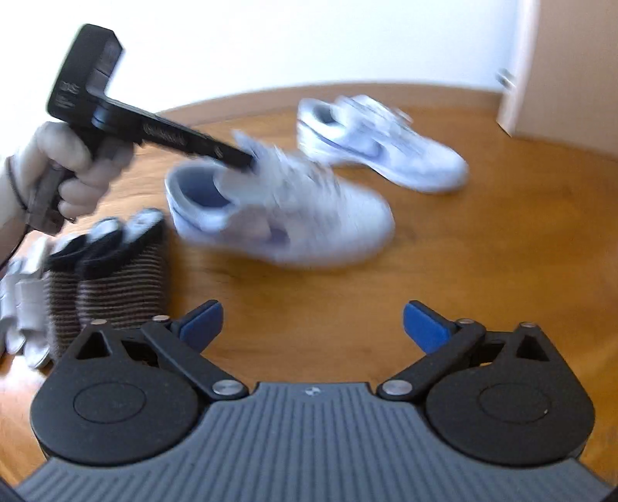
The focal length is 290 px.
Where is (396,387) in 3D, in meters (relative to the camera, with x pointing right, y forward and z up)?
(0.019, 0.060, -0.031)

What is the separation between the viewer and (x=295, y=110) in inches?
18.05

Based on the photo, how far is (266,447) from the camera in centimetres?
4.2

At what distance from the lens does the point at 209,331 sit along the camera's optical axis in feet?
0.365

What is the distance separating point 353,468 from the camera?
38mm

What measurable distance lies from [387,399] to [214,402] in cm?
3.8

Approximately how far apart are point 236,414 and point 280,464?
0.016 metres

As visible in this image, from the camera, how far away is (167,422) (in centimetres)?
4.4

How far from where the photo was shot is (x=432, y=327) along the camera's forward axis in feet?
0.335

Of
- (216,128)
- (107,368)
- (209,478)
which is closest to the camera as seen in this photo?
(209,478)

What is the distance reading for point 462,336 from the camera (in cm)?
8.1

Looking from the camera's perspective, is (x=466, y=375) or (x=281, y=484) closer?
(x=281, y=484)

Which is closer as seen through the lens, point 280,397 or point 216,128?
point 280,397

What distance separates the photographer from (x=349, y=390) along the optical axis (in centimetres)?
6.0

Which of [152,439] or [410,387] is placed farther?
[410,387]

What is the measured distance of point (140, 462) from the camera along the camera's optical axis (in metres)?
0.033

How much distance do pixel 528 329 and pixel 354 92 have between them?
1.501ft

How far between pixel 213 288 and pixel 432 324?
19.1cm

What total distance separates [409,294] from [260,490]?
0.679ft

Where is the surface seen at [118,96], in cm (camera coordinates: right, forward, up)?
(-40.3, 42.0, 32.2)

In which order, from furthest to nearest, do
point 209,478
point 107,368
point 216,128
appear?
1. point 216,128
2. point 107,368
3. point 209,478

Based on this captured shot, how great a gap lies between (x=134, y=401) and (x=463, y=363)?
87 mm

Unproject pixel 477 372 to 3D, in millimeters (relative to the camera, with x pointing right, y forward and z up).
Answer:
(41, 60, -30)
